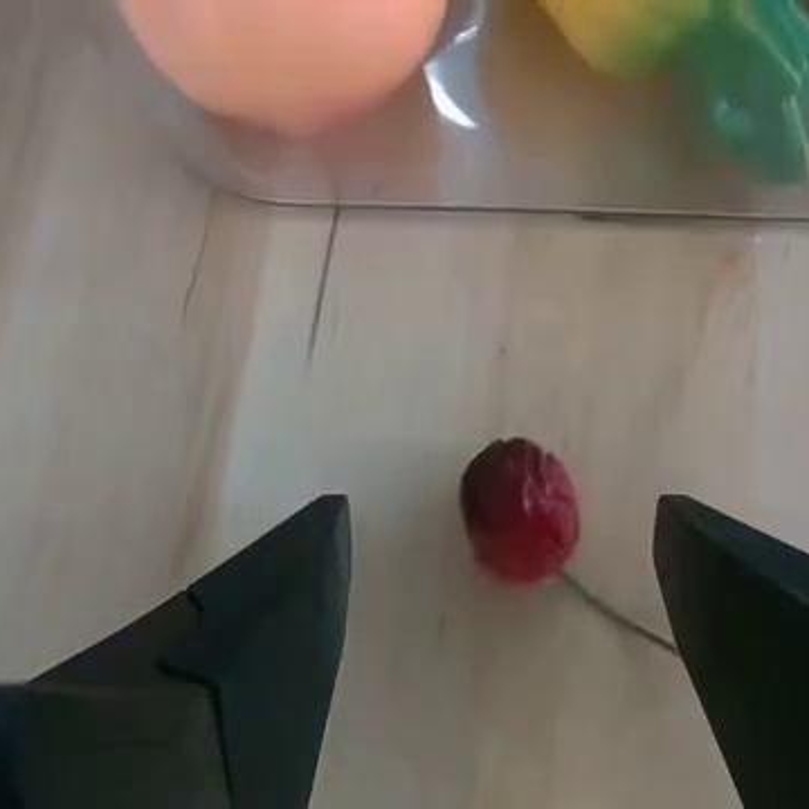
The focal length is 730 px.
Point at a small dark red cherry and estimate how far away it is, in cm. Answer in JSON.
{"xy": [520, 506], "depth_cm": 10.5}
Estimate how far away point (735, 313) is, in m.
0.131
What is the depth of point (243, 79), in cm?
10.7
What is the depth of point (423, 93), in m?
0.140
